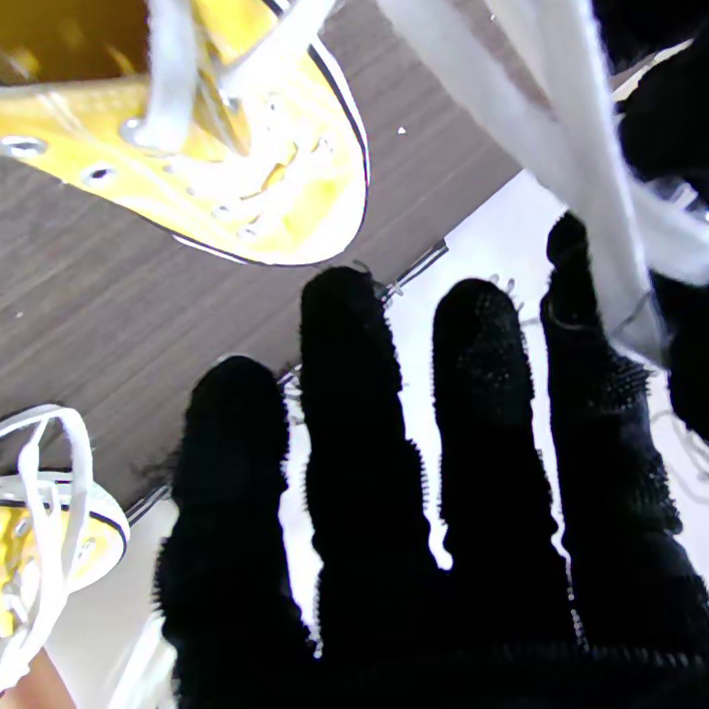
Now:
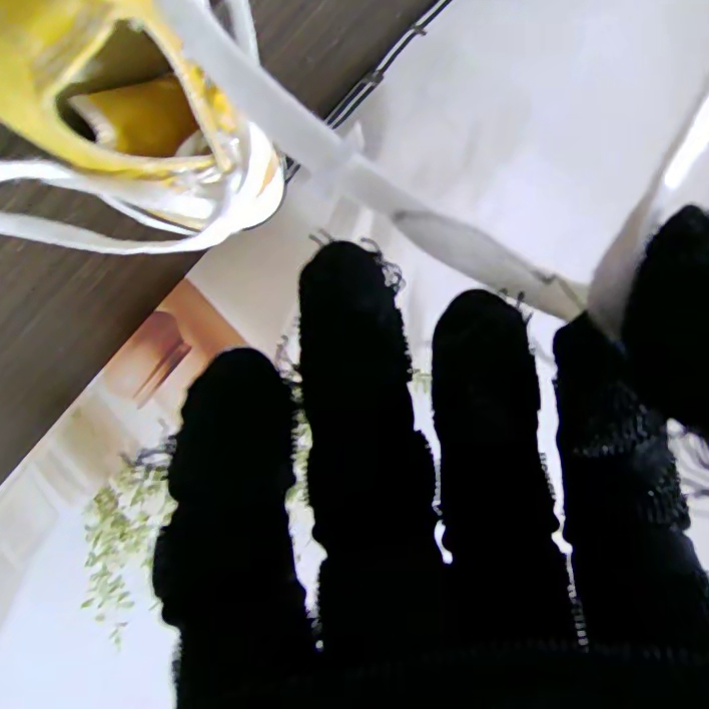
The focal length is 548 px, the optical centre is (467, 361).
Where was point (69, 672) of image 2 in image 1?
out of view
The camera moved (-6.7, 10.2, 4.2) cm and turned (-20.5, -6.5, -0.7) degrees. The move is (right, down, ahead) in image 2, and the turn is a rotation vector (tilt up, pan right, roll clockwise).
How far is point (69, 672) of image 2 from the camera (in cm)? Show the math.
In image 1: out of view, so can't triangulate
Depth ≈ 40.7 cm
